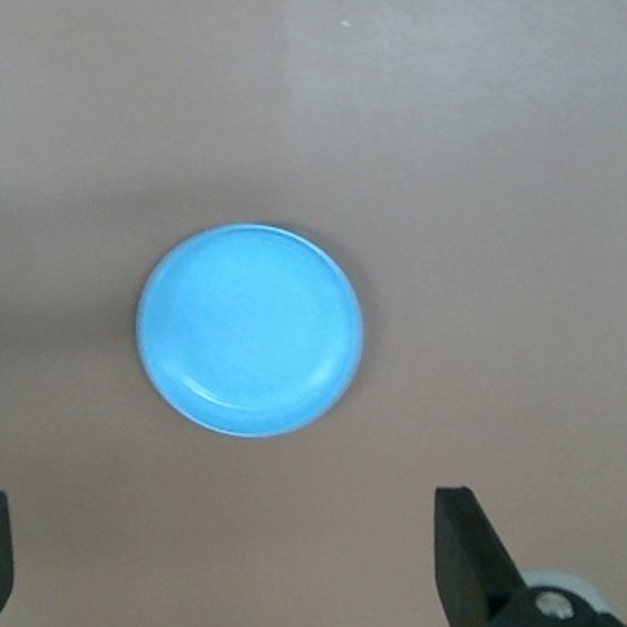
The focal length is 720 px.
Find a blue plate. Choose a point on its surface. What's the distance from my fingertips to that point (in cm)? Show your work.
Where the fingertips would meet: at (223, 501), depth ~ 16.4 cm
Blue plate: at (252, 337), depth ~ 66.2 cm
Ahead = object depth - fingertip depth = 66.2 - 16.4 = 49.8 cm
Right of the fingertips ~ -0.6 cm
Down from the fingertips ~ 3.1 cm
Distance = sqrt(ahead**2 + right**2 + down**2) = sqrt(49.8**2 + (-0.6)**2 + 3.1**2) = 49.9 cm
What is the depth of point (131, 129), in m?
0.642
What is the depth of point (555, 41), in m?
0.615
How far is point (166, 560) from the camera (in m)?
0.718
